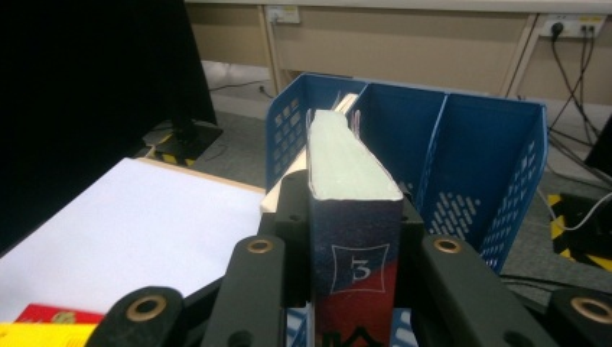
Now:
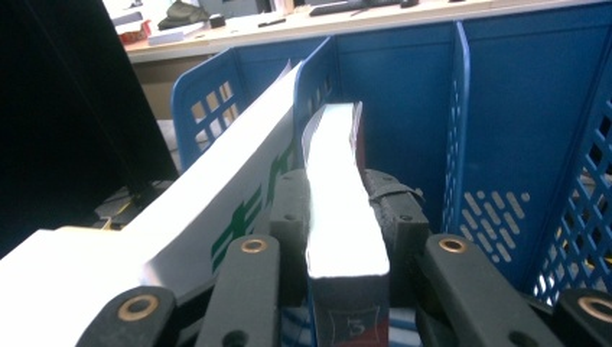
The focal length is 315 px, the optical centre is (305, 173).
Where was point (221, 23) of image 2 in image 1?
out of view
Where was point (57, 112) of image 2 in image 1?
[118, 45]
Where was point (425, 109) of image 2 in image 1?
[421, 137]
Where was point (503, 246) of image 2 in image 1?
[460, 230]
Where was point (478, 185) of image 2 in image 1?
[449, 189]
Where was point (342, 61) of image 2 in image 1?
[373, 99]
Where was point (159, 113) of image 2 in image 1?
[206, 54]
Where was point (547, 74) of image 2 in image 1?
[497, 134]
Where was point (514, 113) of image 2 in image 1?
[475, 151]
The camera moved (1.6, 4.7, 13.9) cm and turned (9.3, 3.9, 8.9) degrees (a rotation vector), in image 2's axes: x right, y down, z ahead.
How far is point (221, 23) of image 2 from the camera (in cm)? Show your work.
Match in image 1: out of view, so can't triangulate
Estimated depth ≈ 170.7 cm
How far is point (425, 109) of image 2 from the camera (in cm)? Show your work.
Match in image 1: (421, 137)
Lens distortion: small
With the camera's turn undone = (421, 137) rotated by (-9.3, -3.9, -8.9) degrees = (393, 173)
Shift in y = 173 - 109 = 64 px
Pixels from centre = 173 - 173 = 0 px
Depth = (focal length × move down - pixels from centre × move ahead) / shift = (315 × 4.7 - 0 × 13.9) / 64 = (1480.5 - 0) / 64 = 1480.5 / 64 = 23.1 cm
